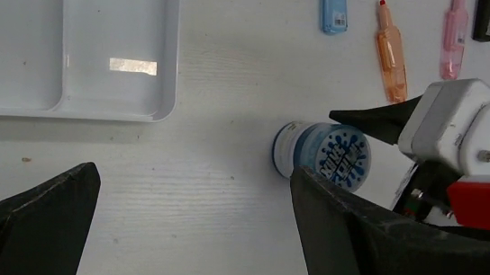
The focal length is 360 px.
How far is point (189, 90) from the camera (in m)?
0.332
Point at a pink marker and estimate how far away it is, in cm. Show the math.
Pixel: (454, 19)
Edges: (443, 30), (465, 33)
Span in pixels = sqrt((465 - 443)^2 + (33 - 30)^2) = 22 px
Physical span ≈ 2.6 cm
Distance = focal length * physical span / span in pixels = 360 * 2.6 / 22 = 42.5 cm
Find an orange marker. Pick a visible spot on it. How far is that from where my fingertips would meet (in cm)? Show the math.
Where the fingertips would meet: at (193, 172), depth ≈ 14.9 cm
Orange marker: at (390, 48), depth ≈ 39.0 cm
Ahead = object depth - fingertip depth = 39.0 - 14.9 = 24.1 cm
Right of the fingertips ≈ 21.1 cm
Down from the fingertips ≈ -11.0 cm
Straight-line distance = sqrt(ahead^2 + right^2 + down^2) = sqrt(24.1^2 + 21.1^2 + (-11.0)^2) = 33.9 cm
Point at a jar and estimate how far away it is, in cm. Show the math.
Pixel: (322, 155)
Edges: (273, 142), (370, 162)
Span in pixels = sqrt((370 - 273)^2 + (162 - 142)^2) = 99 px
Physical span ≈ 9.0 cm
Distance = focal length * physical span / span in pixels = 360 * 9.0 / 99 = 32.7 cm
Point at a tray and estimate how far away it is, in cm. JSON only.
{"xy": [59, 3], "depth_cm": 28.7}
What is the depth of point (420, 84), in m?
0.423
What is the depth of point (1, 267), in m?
0.082
